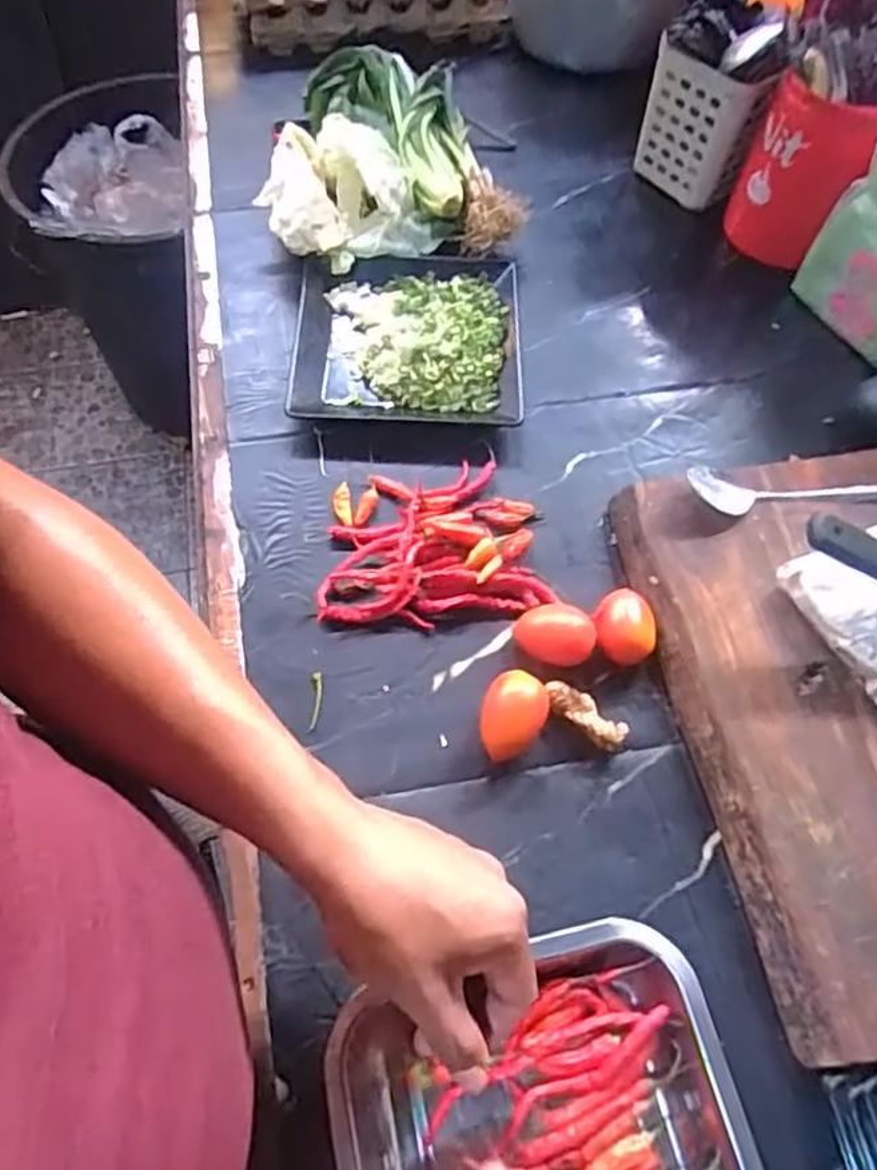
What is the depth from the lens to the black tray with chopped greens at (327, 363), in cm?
69.3
